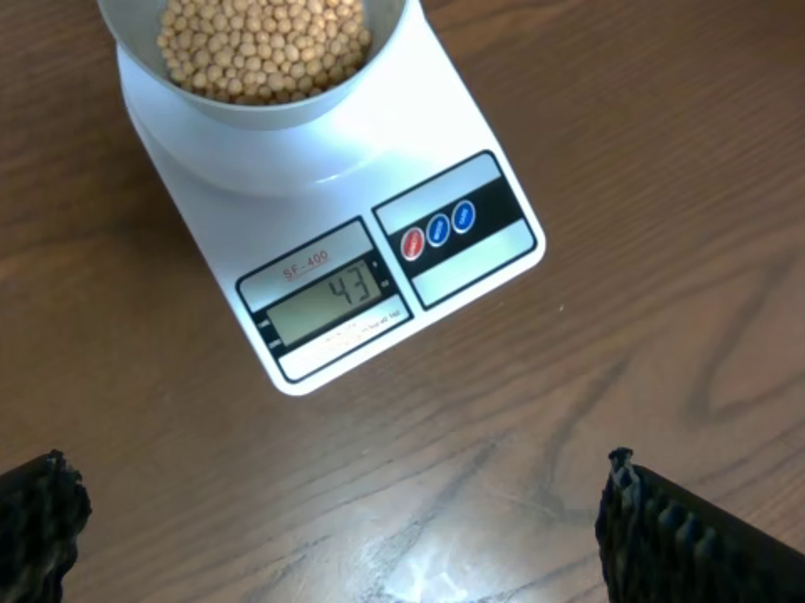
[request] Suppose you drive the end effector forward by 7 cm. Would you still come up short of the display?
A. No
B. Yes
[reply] B
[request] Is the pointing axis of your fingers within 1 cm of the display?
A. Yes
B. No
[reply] B
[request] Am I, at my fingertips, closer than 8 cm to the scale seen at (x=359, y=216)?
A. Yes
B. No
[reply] B
